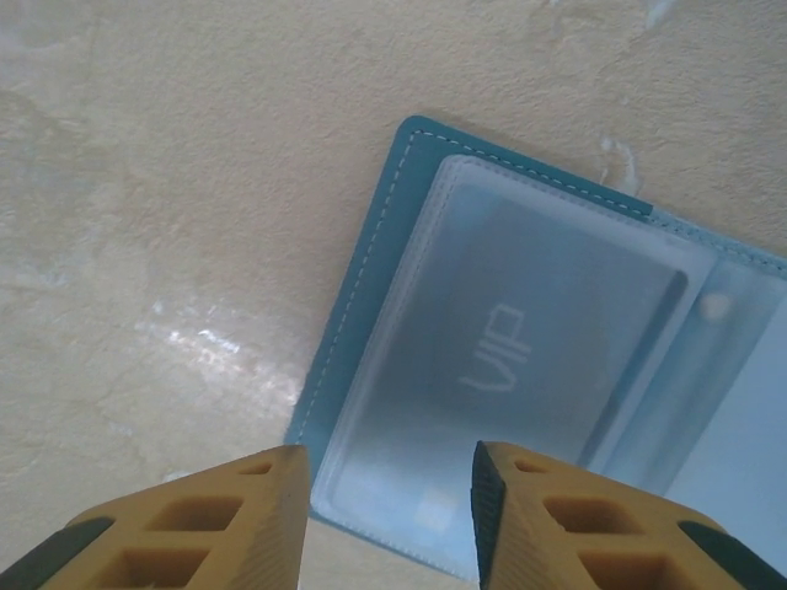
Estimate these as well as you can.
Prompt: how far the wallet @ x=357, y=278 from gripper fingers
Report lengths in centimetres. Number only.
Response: 4.4

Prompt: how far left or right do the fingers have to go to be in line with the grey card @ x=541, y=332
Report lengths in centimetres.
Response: 3.3 to the right

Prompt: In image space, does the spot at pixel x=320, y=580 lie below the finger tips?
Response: yes

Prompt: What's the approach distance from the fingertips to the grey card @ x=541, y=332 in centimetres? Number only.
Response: 2.5

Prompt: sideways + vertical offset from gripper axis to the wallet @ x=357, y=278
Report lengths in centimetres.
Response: 0.9 to the left and 2.4 up

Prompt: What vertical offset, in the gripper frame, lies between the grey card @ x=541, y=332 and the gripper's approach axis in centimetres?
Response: 1.5 up

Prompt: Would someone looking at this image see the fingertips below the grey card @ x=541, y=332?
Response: yes

